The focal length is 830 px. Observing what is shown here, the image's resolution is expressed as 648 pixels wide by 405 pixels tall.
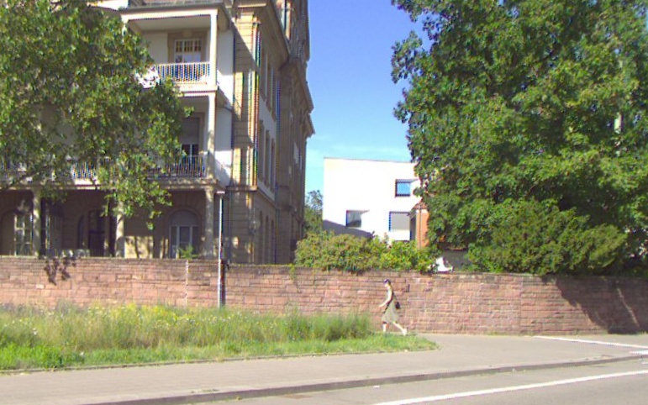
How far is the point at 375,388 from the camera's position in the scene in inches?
568

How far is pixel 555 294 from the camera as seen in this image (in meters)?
35.0

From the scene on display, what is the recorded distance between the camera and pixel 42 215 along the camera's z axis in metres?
40.5

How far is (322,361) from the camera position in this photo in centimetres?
1720

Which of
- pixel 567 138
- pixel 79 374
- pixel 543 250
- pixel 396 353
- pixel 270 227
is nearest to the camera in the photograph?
pixel 79 374

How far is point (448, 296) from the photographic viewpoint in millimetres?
32328

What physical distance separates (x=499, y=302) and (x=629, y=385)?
17029mm

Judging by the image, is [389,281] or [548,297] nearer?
[389,281]

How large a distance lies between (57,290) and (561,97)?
20550mm

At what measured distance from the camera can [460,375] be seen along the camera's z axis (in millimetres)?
17681

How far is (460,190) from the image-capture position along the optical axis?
59206mm

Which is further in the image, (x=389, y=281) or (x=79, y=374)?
(x=389, y=281)

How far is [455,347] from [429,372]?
6.06 meters

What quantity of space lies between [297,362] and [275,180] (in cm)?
3662

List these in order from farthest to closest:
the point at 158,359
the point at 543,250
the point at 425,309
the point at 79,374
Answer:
the point at 543,250 > the point at 425,309 > the point at 158,359 > the point at 79,374

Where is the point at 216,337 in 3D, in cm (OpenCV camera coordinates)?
(-243, 296, 1897)

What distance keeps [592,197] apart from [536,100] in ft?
15.7

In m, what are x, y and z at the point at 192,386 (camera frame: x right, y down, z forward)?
(-1.96, 2.67, 12.39)

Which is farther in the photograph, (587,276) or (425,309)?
(587,276)

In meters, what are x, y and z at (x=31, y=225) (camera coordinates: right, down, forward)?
(-14.67, 0.99, 40.57)

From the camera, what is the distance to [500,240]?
35680mm

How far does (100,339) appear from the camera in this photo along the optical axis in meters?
16.4

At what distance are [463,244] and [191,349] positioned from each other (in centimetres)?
5574
